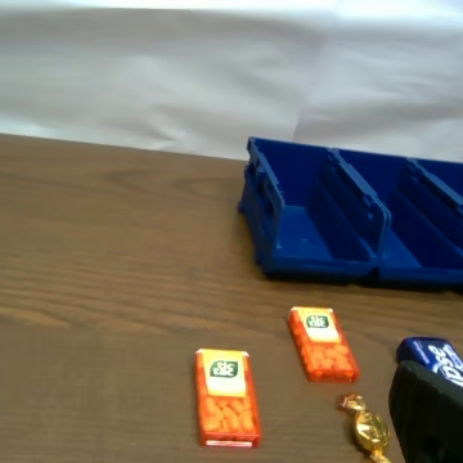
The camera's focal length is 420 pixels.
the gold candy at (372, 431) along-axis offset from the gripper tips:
4.5 inches
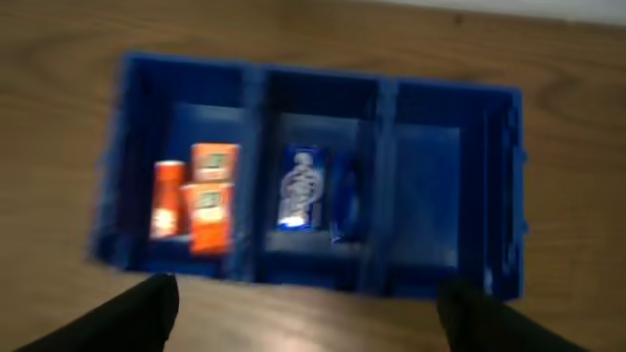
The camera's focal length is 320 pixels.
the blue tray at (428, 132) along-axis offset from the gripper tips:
8.9 inches
